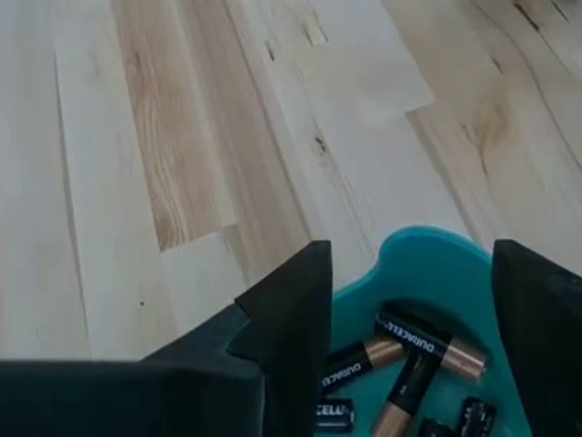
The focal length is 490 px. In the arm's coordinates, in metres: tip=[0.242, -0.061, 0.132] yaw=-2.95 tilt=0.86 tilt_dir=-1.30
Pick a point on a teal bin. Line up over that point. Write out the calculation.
Teal bin: pixel (431, 269)
Going straight down, the gripper lands at: (410, 352)
Error right in the image ≈ 0.009 m
Error up in the image ≈ 0.025 m
Image right, in the arm's axes = (cos(yaw), sin(yaw)) = (cos(-2.95), sin(-2.95)) = (-0.982, -0.190)
Image up, in the arm's axes = (-sin(yaw), cos(yaw)) = (0.190, -0.982)
Move = error right × image right + error up × image up = 0.009 × (-0.982, -0.190) + 0.025 × (0.190, -0.982) = (-0.004, -0.026) m
Goal = tip + move = (0.242, -0.061) + (-0.004, -0.026) = (0.238, -0.087) m
Distance to move = √((-0.004)² + (-0.026)²) = 0.026 m
Lined up before the move (within 0.02 m)? 0.026 ≥ 0.02, so no
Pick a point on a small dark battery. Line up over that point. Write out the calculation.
Small dark battery: pixel (333, 410)
Going straight down, the gripper lands at: (410, 352)
Error right in the image ≈ -0.035 m
Error up in the image ≈ -0.023 m
Image right, in the arm's axes = (cos(yaw), sin(yaw)) = (cos(-2.95), sin(-2.95)) = (-0.982, -0.190)
Image up, in the arm's axes = (-sin(yaw), cos(yaw)) = (0.190, -0.982)
Move = error right × image right + error up × image up = -0.035 × (-0.982, -0.190) + (-0.023) × (0.190, -0.982) = (0.030, 0.029) m
Goal = tip + move = (0.242, -0.061) + (0.030, 0.029) = (0.272, -0.032) m
Distance to move = √(0.030² + 0.029²) = 0.042 m
Lined up before the move (within 0.02 m)? 0.042 ≥ 0.02, so no
